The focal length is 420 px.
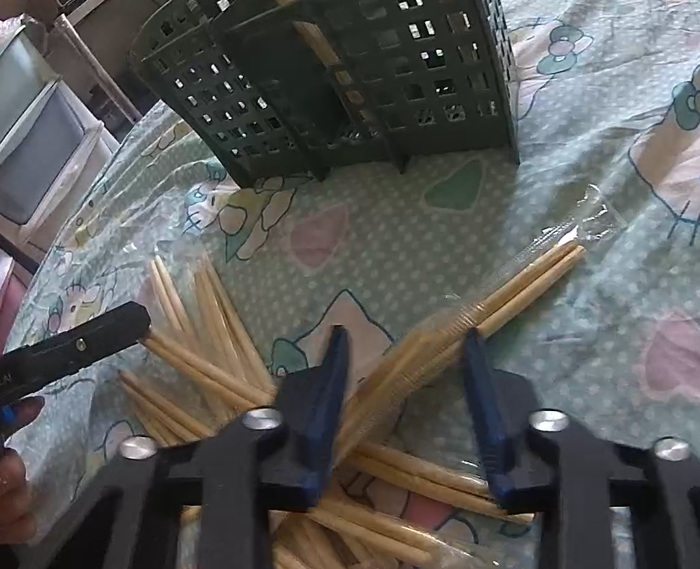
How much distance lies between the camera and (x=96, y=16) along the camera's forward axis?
37.46 inches

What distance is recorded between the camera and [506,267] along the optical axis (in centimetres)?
14.5

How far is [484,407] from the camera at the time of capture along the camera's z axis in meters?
0.09

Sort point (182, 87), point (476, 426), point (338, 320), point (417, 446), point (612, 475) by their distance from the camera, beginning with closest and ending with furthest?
point (612, 475)
point (476, 426)
point (417, 446)
point (338, 320)
point (182, 87)

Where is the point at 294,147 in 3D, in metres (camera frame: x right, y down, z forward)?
(-0.030, -0.072, 0.214)

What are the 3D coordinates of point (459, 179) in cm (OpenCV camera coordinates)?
(4.8, -4.6, 17.8)

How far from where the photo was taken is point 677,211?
119mm

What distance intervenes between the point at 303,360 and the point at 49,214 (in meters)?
0.85

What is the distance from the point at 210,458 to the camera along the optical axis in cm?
7.2

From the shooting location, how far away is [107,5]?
970mm

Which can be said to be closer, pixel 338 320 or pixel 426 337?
pixel 426 337

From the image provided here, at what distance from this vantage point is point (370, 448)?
0.13 meters

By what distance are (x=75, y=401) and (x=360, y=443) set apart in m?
0.22

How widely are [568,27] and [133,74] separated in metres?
1.33

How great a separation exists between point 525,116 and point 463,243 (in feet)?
0.26

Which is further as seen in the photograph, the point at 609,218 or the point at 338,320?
the point at 338,320

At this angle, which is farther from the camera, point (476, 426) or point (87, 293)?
point (87, 293)

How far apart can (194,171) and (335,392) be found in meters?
0.25

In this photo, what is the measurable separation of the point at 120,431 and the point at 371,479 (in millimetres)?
153

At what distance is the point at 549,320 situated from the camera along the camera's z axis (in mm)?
129

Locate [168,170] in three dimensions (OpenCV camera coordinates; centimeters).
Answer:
(-15.7, -9.2, 32.6)

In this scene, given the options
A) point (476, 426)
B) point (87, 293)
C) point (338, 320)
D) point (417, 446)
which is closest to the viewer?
point (476, 426)

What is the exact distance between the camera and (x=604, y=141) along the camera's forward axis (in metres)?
0.15
